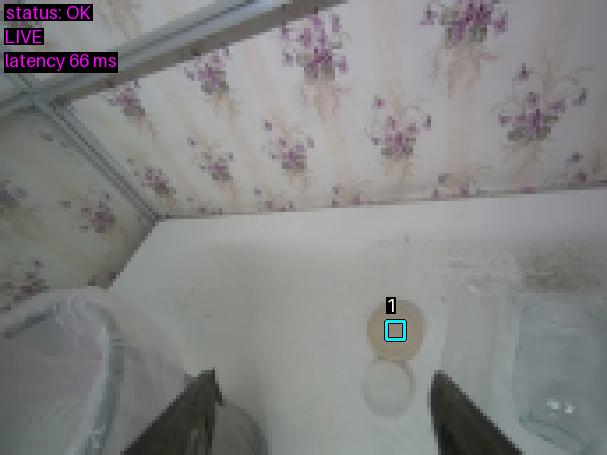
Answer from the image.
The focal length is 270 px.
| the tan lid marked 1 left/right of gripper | Right. |
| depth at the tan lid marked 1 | 40.3 centimeters. |
